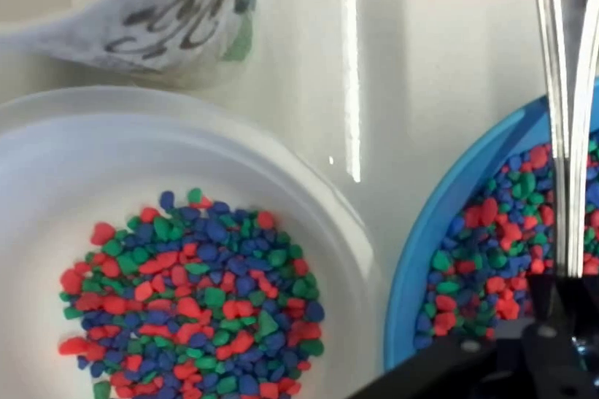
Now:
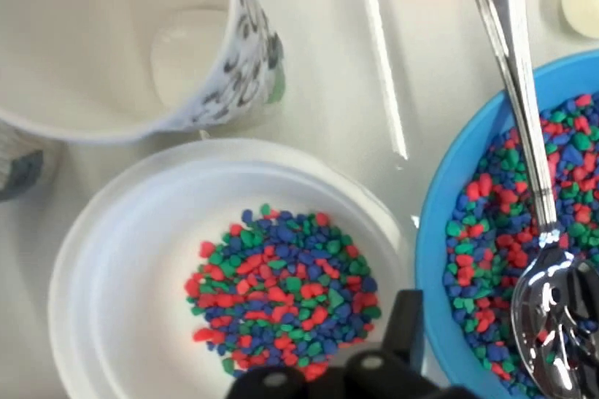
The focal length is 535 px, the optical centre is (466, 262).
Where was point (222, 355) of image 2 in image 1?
[96, 377]
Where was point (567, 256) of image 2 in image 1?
hidden
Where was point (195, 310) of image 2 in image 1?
[70, 312]
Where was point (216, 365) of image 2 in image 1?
[85, 390]
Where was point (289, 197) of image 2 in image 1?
[231, 184]
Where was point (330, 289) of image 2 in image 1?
[263, 311]
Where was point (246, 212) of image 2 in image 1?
[167, 195]
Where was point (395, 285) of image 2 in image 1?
[353, 320]
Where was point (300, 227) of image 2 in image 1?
[237, 226]
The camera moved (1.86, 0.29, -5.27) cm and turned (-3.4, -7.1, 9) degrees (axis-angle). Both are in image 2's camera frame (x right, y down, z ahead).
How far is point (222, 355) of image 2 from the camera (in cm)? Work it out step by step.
Same point in image 1: (96, 377)
Lens distortion: small
With the camera's turn undone = (96, 377) rotated by (3.4, 7.1, -9) degrees = (208, 384)
Parallax in y = 384 - 355 = 29 px
Pixels from centre = 384 - 262 = 122 px
Depth = (focal length · move down - pixels from centre · move ahead) / parallax = (535 · 0.29 - 122 · (-5.27)) / 29 = (155.15 - (-642.94)) / 29 = 798.09 / 29 = 27.5 cm
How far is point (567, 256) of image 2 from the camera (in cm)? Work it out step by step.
Same point in image 1: hidden, so can't triangulate
Depth ≈ 23.9 cm
